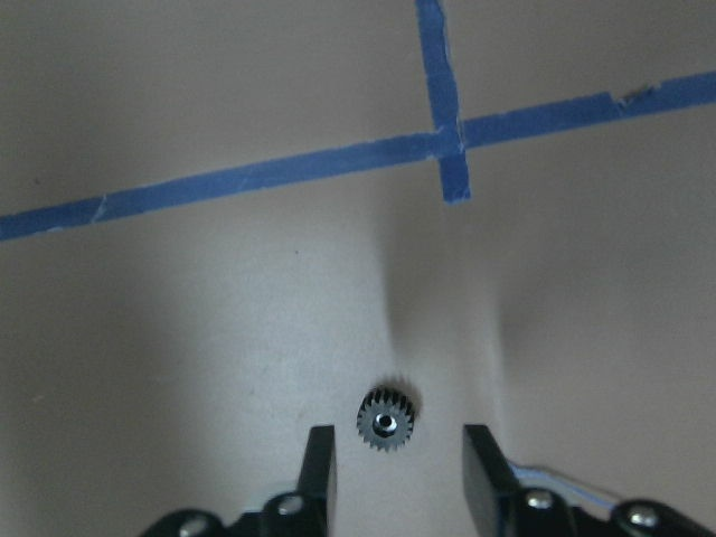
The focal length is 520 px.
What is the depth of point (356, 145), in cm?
18.8
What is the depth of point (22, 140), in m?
0.20
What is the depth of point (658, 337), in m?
0.18
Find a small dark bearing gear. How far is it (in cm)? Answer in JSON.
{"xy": [386, 414], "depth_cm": 19.7}
